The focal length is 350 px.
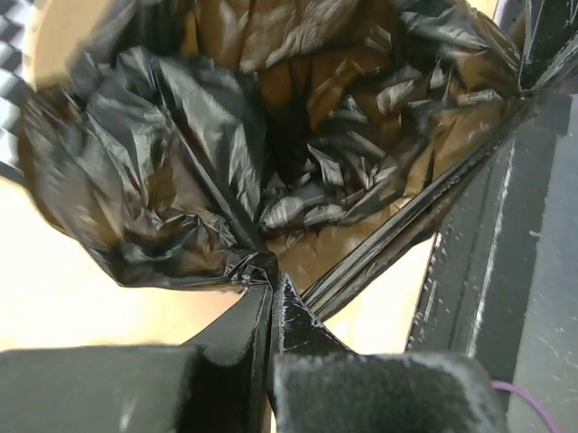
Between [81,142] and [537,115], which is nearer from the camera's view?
[81,142]

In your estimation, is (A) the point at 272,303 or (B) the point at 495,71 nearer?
(A) the point at 272,303

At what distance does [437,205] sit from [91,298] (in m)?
0.379

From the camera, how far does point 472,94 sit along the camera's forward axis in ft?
0.595

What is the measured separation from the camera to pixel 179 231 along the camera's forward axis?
0.151m

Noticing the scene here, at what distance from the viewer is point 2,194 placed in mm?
420

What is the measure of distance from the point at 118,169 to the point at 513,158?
0.457 metres

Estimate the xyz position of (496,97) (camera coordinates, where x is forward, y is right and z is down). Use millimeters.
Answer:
(179, 104, -63)

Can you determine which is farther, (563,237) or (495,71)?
(563,237)

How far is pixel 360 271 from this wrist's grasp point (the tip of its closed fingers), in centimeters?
3.6

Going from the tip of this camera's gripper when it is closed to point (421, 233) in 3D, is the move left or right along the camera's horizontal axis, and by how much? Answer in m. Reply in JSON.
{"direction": "right", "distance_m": 0.065}

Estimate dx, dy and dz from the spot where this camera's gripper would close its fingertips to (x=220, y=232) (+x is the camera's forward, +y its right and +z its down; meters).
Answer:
(0.002, -0.023, -0.019)

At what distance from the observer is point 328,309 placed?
145 millimetres

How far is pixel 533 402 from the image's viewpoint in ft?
1.151

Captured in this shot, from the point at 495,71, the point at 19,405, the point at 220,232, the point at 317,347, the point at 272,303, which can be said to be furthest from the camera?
the point at 495,71

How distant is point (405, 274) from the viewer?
39.8cm

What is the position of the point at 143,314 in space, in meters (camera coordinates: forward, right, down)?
(0.381, -0.165, 0.103)

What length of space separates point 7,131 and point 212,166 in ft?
1.391

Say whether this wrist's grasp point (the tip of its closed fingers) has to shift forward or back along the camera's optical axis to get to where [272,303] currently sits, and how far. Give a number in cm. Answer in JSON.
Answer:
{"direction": "back", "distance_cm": 4.4}

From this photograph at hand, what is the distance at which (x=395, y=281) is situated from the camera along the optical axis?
396 millimetres

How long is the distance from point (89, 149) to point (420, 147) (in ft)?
0.508

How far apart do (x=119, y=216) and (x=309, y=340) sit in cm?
11.2

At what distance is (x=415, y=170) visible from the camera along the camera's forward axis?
169 millimetres

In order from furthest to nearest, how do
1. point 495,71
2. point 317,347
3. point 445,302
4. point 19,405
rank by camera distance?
1. point 445,302
2. point 495,71
3. point 317,347
4. point 19,405

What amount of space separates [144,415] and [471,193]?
460 mm

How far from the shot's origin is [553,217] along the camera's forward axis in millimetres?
413

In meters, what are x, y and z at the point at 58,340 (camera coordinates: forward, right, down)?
(0.371, -0.252, 0.129)
